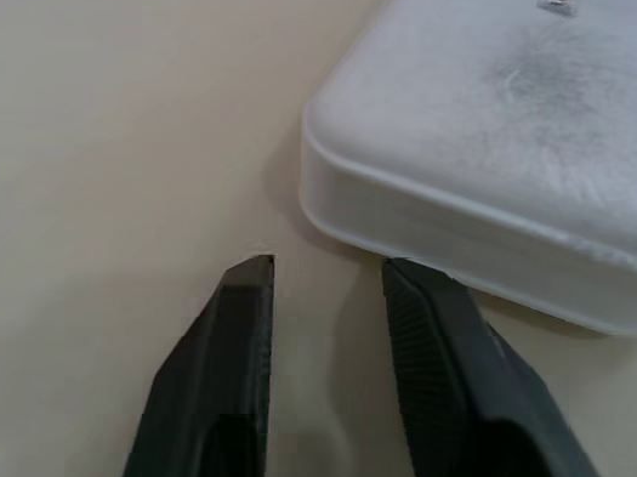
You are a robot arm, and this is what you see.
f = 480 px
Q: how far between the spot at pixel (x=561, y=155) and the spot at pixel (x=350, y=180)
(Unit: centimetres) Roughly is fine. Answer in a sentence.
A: The segment joining the spot at pixel (x=561, y=155) and the spot at pixel (x=350, y=180) has a length of 4 centimetres.
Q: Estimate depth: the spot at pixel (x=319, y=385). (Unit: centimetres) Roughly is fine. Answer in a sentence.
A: The range from the camera to the spot at pixel (x=319, y=385) is 10 centimetres.
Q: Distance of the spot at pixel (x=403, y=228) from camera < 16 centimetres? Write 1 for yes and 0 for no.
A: 1
